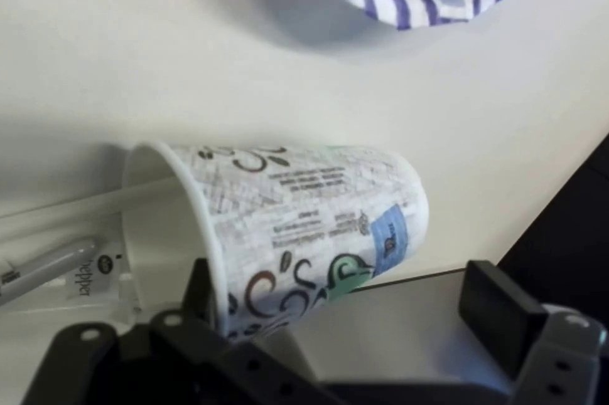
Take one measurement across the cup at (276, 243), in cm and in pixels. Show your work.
Physical span ~ 12.6 cm
Edge pixels: (124, 240), (419, 246)
Span in the image = sqrt((419 - 124)**2 + (246 - 240)**2) = 295 px
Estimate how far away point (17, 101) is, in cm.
16.0
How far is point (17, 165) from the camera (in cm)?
17.4
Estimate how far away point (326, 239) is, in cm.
14.8
